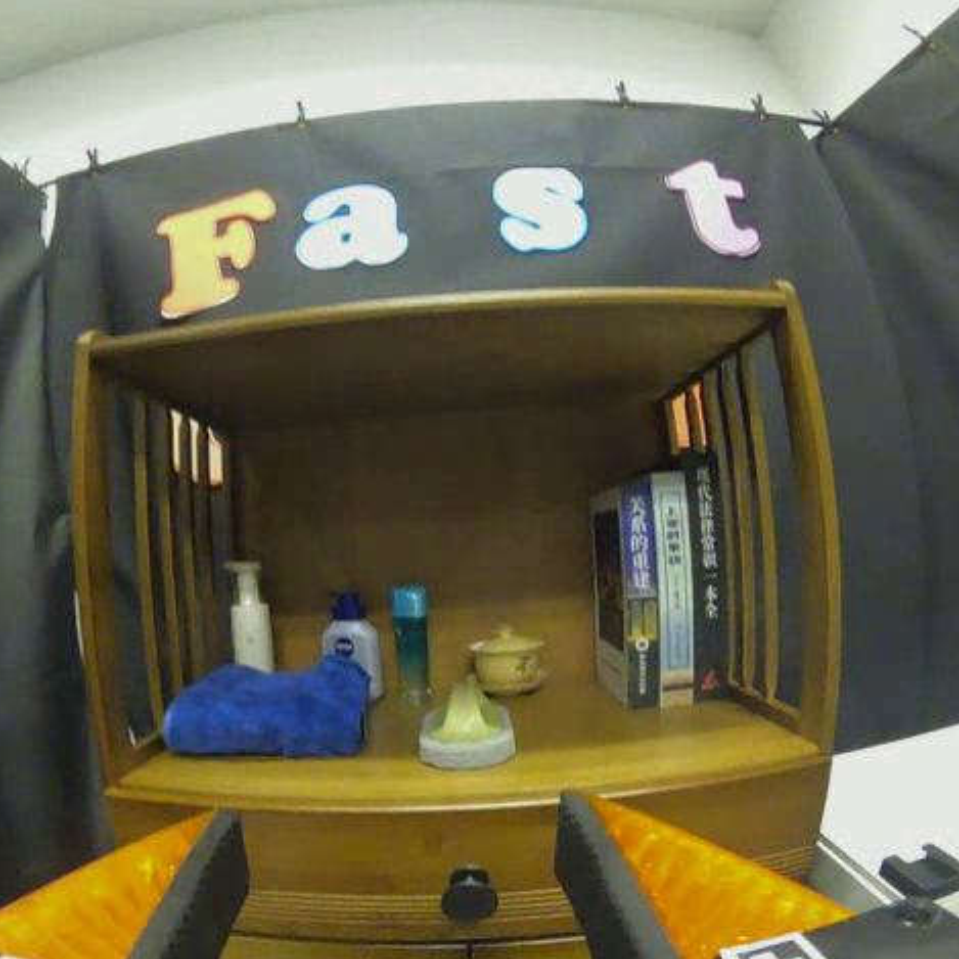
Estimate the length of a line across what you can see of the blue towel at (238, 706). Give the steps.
True span: about 17.7 cm
Opposite edges: (168, 706), (367, 706)
Span in pixels = 367 - 168 = 199 px
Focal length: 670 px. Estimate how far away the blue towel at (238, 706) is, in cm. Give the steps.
Distance = focal length * true span / span in pixels = 670 * 17.7 / 199 = 59.6 cm
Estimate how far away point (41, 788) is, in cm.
123.4
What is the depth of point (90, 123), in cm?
160.0
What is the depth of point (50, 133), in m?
1.606
